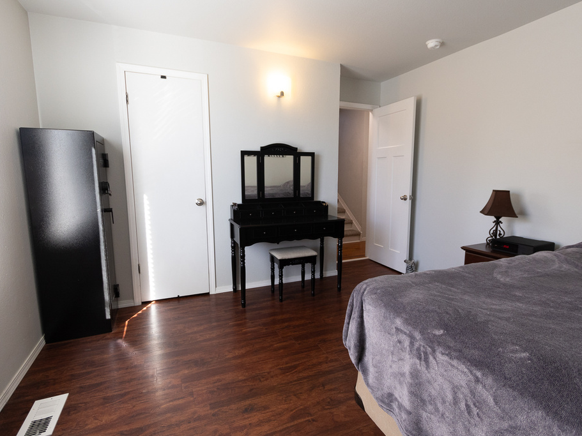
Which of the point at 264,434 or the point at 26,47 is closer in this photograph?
the point at 264,434

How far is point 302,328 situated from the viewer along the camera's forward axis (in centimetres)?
251

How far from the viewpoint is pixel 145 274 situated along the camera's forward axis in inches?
119

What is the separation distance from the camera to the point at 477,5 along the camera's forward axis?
221cm

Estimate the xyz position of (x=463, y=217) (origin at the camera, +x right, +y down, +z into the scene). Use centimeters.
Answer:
(181, -1, 316)

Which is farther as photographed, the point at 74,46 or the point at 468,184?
the point at 468,184

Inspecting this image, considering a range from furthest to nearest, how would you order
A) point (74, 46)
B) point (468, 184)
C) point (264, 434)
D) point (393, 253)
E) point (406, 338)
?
point (393, 253) → point (468, 184) → point (74, 46) → point (264, 434) → point (406, 338)

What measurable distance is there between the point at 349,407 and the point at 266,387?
0.49 metres

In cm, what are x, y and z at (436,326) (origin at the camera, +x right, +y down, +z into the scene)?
(52, 39, 108)

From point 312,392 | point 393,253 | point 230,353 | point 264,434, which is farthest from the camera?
point 393,253

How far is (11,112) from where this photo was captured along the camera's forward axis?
2.08 meters

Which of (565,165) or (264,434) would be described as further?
(565,165)

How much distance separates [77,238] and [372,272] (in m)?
3.11

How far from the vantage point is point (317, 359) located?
208cm

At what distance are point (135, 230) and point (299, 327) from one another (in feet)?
5.75

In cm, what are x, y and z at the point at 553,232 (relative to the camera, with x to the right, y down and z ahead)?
(210, 11, 238)

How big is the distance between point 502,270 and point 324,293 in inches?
74.6

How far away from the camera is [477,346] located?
94cm

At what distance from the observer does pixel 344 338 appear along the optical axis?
153 centimetres

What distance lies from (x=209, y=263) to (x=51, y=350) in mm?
1372

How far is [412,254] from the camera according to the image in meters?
3.86

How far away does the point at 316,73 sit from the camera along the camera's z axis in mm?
3386

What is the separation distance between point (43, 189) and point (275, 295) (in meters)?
2.12
